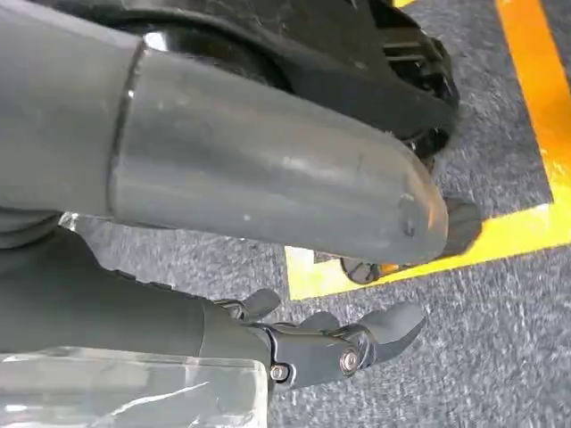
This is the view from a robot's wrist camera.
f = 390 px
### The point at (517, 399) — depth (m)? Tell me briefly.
From the viewpoint of this photo, the point at (517, 399) is 0.503 m away.

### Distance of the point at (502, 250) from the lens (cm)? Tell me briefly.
The point at (502, 250) is at a depth of 55.5 cm.

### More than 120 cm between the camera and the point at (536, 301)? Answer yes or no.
No.

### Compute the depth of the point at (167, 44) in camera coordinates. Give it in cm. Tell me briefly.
The point at (167, 44) has a depth from the camera of 15.2 cm.

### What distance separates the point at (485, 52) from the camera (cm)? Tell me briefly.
The camera is separated from the point at (485, 52) by 63.9 cm.

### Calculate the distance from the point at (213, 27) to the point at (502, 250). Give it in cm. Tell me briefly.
The straight-line distance between the point at (213, 27) and the point at (502, 250) is 55.3 cm.

